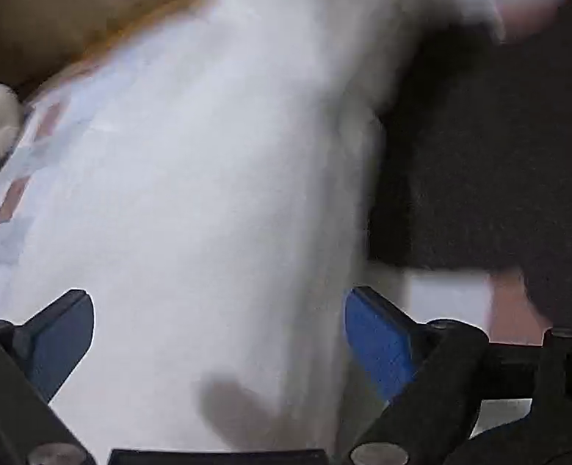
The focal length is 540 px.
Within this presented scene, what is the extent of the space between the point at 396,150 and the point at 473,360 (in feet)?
0.631

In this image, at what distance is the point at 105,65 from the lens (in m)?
0.626

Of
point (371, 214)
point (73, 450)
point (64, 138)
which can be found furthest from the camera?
point (64, 138)

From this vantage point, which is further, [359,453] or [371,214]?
[371,214]

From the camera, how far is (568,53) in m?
0.226

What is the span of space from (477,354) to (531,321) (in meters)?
0.117

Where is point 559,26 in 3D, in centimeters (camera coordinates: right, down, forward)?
(13.9, -9.7, 23.5)

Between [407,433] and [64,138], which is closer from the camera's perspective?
[407,433]

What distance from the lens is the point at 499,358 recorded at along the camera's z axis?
0.090 m

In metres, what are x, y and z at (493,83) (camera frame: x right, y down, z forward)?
(0.103, -0.070, 0.248)

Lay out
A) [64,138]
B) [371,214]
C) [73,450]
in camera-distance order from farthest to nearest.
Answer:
[64,138] → [371,214] → [73,450]

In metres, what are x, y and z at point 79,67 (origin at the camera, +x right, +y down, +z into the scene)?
(-0.282, -0.226, 0.695)

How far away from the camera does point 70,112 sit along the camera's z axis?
62.7cm

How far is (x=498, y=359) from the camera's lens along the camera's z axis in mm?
90

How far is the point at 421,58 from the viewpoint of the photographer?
286 mm

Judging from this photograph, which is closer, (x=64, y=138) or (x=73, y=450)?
(x=73, y=450)

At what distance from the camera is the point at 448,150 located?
0.816ft

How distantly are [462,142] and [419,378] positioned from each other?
18.7 cm

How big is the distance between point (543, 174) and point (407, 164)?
2.75 inches

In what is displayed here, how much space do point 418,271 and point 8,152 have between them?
2.243 feet

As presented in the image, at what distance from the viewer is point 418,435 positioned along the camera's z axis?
0.219ft

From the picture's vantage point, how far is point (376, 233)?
25.4 centimetres
